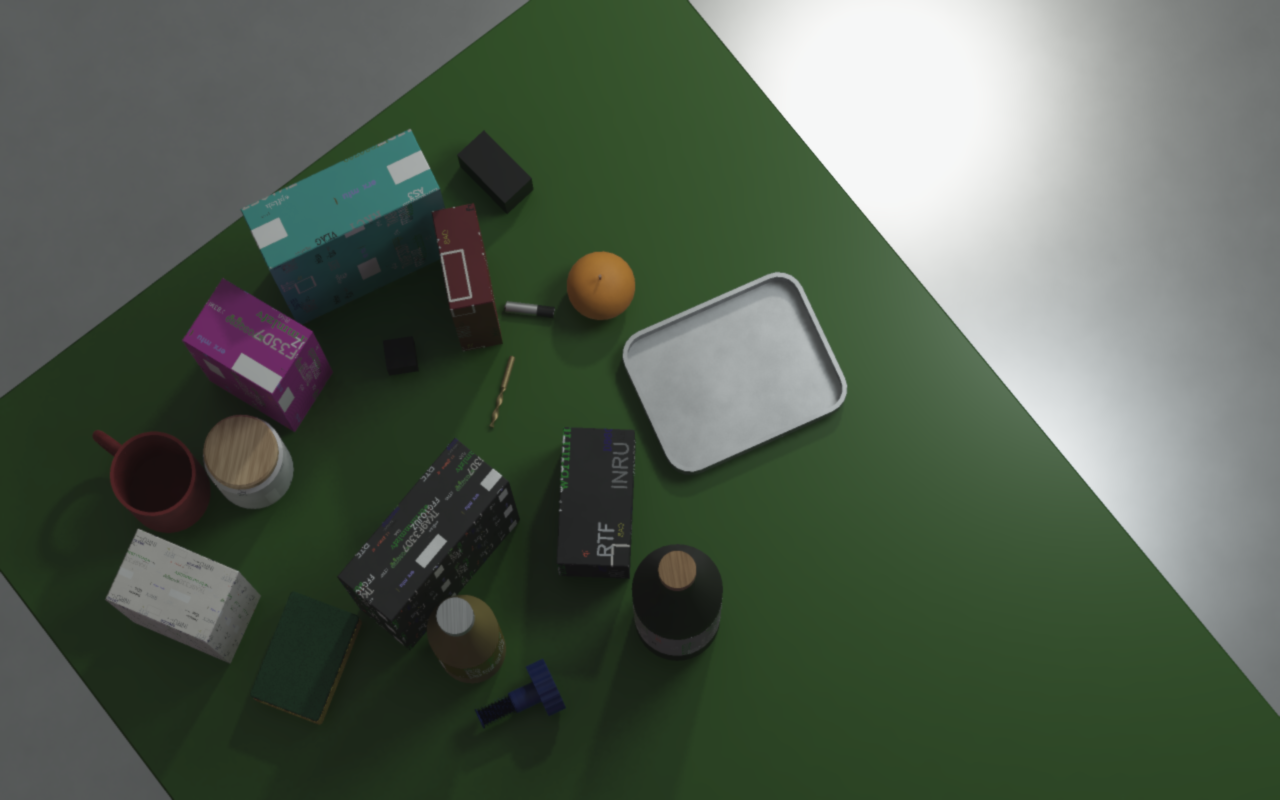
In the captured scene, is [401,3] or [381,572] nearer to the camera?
[381,572]

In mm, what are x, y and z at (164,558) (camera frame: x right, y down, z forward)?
(-402, 134, 2784)

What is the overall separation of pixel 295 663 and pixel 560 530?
261 millimetres

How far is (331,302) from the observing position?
116.23 inches

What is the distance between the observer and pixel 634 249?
9.802 ft

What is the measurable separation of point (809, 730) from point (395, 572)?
0.42 m

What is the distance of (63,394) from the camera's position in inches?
116.82

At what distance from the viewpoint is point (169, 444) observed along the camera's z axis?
2.90 meters

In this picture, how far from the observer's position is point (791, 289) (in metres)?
2.98

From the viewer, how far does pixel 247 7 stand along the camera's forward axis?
3951 mm

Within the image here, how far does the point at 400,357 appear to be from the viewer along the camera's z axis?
294.3cm

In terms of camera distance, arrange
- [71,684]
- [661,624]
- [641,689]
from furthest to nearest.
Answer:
[71,684]
[641,689]
[661,624]

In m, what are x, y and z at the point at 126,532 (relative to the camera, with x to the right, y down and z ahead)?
(-0.459, 0.118, 2.942)

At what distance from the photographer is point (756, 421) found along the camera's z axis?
2.95 metres

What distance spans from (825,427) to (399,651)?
43.0 cm

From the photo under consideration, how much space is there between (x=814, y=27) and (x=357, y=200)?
1.28m

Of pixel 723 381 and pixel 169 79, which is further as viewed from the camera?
pixel 169 79
